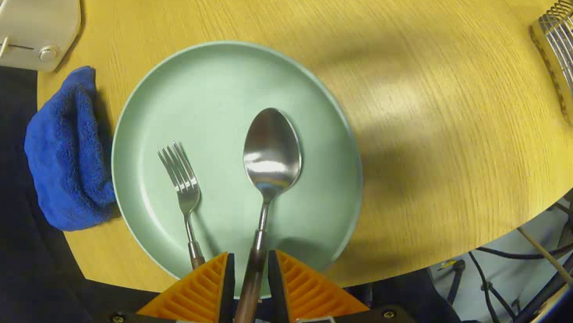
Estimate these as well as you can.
### Camera-to-metal spoon seen at (272, 154) range? Use a full sentence.
The camera depth at the metal spoon seen at (272, 154) is 15.9cm.

### In this photo, does the fork seen at (184, 188) lie less than 40cm from the point the shot was taken from?
yes

### Identify the one closer to the camera: point (133, 67) or the blue cloth seen at (68, 153). Use a full sentence.
Of the two, point (133, 67) and the blue cloth seen at (68, 153), the one nearest the camera is the blue cloth seen at (68, 153).

### Please tell me the depth of the pale green plate seen at (213, 86) as seen from the camera. Use a full sentence.
In this image, the depth of the pale green plate seen at (213, 86) is roughly 17.2cm.

